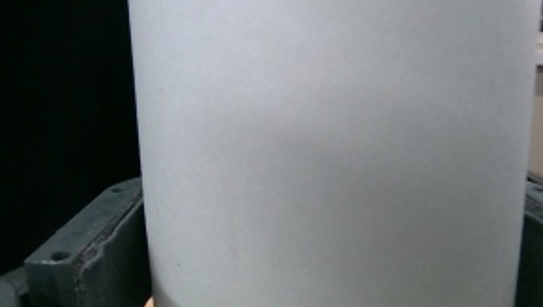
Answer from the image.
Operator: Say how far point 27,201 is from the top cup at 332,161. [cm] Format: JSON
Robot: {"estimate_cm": 139.3}
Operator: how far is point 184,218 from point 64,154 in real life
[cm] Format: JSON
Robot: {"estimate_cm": 134.7}
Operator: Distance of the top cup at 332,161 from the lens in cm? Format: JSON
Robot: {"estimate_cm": 5.5}
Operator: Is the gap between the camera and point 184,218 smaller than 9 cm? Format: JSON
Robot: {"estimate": true}
